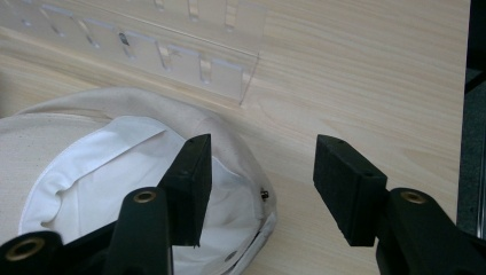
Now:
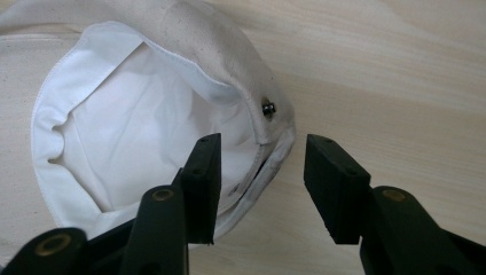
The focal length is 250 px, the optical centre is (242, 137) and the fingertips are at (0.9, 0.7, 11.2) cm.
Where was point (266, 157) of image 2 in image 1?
[259, 229]
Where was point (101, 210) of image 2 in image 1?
out of view
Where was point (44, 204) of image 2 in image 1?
out of view
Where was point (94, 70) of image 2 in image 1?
[111, 147]
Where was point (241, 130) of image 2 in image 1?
[228, 211]
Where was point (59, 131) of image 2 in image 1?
[59, 196]
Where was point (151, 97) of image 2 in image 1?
[155, 177]
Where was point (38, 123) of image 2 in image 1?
[43, 186]
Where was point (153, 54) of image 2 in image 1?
[166, 141]
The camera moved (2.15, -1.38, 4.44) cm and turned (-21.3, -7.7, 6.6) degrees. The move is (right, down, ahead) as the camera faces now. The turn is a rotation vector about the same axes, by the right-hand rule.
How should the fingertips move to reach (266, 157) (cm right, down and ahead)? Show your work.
Same point in image 1: (259, 229)
Lens distortion: small
Without the rotation = (259, 229) rotated by (21.3, 7.7, -6.6) degrees = (296, 129)
Parallax in x = 296 − 266 = 30 px
Pixels from centre = 296 − 242 = 54 px
Depth = (focal length × move right − pixels from centre × move ahead) / parallax = (250 × 2.15 − 54 × 4.44) / 30 = (537.5 − 239.76) / 30 = 297.74 / 30 = 9.9 cm
Right of the camera = (x − centre x) × depth / focal length = (266 − 242) × 9.9 / 250 = 1.0 cm
Down from the camera = (y − centre y) × depth / focal length = (157 − 137) × 9.9 / 250 = 0.8 cm
Offset = (right, down, depth) − fingertips = (1.0, 0.8, 9.9) − (0.9, 0.7, 11.2) = (0.1, 0.1, -1.3) cm
Would the fingertips close on that exact spot? yes
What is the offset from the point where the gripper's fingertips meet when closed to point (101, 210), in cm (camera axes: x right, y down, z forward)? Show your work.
Same point in image 1: out of view, so can't triangulate
Depth by eye ≈ 20.5 cm
Right of the camera ≈ -11.7 cm
Down from the camera ≈ 6.1 cm
Offset = (right, down, depth) − fingertips = (-11.7, 6.1, 20.5) − (0.9, 0.7, 11.2) = (-12.6, 5.4, 9.3) cm
Would the fingertips close on that exact spot? no
